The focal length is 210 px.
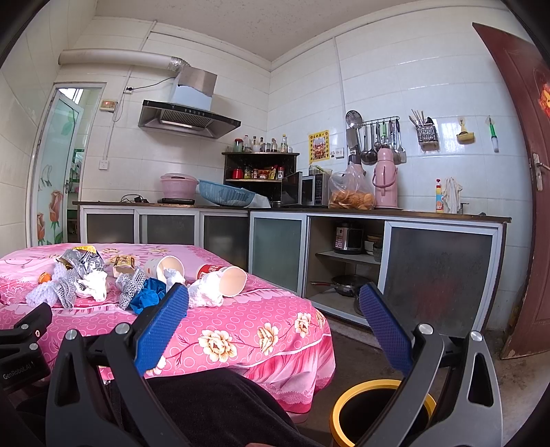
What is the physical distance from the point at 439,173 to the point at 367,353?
1254mm

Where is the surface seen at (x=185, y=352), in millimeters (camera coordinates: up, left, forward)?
(-151, 104, 198)

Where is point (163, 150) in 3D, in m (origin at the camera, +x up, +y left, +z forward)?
(0.711, 1.084, 1.767)

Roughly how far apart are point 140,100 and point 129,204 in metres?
1.20

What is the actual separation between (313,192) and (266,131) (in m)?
1.42

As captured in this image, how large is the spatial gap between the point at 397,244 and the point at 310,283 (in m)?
0.67

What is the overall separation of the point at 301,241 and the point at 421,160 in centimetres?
107.2

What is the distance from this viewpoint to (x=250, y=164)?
2.34m

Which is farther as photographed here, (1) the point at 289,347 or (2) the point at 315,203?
(2) the point at 315,203

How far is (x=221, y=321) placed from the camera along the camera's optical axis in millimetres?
274

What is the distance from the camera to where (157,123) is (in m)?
1.63

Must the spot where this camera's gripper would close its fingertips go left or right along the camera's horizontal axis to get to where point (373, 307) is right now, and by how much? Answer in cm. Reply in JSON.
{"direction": "right", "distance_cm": 4.9}

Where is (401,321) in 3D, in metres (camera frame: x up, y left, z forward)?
(-0.042, -0.055, 0.072)

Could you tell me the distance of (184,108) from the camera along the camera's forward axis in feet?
4.71

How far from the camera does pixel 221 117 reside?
167.2 cm

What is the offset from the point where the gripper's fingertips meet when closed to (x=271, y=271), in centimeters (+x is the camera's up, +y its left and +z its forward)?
(-33.4, 2.4, 147.4)

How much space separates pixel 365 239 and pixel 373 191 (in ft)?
1.14

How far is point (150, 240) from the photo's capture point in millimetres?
1282

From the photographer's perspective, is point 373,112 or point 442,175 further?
point 373,112

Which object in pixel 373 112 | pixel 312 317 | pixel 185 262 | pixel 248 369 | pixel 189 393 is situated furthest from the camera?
pixel 373 112

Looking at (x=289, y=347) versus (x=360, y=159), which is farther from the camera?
(x=360, y=159)

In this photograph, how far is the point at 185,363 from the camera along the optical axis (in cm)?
19.0

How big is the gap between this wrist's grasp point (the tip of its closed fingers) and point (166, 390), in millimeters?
194

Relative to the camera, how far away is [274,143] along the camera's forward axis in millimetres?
2246

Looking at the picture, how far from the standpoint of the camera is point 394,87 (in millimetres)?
1287

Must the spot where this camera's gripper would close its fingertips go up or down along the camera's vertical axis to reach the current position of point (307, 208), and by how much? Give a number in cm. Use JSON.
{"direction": "up", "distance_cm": 13.5}

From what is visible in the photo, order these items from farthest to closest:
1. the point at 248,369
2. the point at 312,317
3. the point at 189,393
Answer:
1. the point at 312,317
2. the point at 248,369
3. the point at 189,393
